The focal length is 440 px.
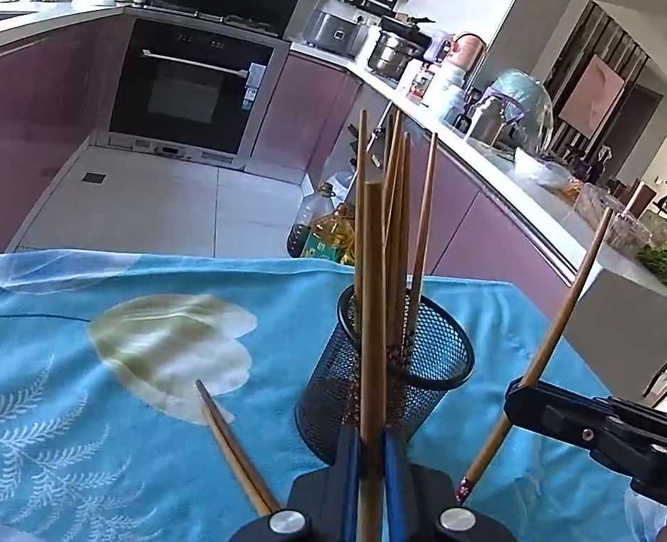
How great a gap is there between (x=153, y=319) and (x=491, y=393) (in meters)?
0.307

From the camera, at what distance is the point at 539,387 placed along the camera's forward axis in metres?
0.174

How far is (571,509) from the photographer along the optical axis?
0.287 m

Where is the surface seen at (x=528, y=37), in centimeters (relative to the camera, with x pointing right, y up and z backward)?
(80.6, 104.6, -156.0)

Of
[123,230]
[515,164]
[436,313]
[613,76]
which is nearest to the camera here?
[436,313]

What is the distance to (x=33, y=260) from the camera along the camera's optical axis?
29.2cm

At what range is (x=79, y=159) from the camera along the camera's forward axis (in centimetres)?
191.3

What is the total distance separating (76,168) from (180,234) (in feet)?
2.445

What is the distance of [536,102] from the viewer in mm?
1492

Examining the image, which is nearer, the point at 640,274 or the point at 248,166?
the point at 640,274

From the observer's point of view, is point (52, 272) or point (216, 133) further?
point (216, 133)

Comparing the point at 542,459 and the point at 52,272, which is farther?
the point at 542,459

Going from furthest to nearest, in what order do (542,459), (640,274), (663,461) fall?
(640,274) → (542,459) → (663,461)

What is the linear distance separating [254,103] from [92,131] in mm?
904

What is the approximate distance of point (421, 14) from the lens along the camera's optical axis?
7.237ft

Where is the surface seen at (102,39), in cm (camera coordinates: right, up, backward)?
(-108.0, 110.3, -161.4)

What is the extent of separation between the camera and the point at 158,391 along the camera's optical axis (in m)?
0.260

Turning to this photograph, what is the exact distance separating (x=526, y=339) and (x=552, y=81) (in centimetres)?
343.7

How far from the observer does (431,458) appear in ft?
0.968

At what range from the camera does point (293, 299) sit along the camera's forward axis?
0.389 metres

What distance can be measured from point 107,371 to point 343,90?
2204mm

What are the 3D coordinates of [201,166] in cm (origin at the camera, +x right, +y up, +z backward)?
(-73.3, 58.8, -229.9)

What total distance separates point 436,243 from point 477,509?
0.971 m
